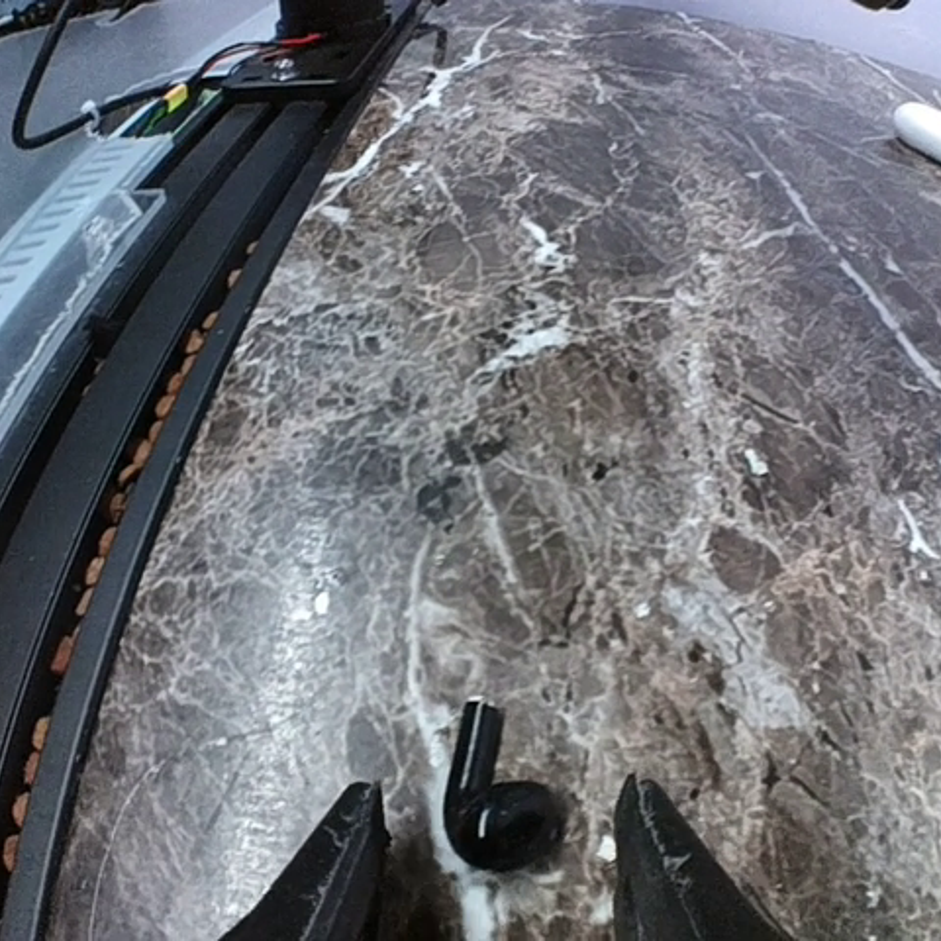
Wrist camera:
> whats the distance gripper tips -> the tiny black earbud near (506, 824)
roughly 3mm
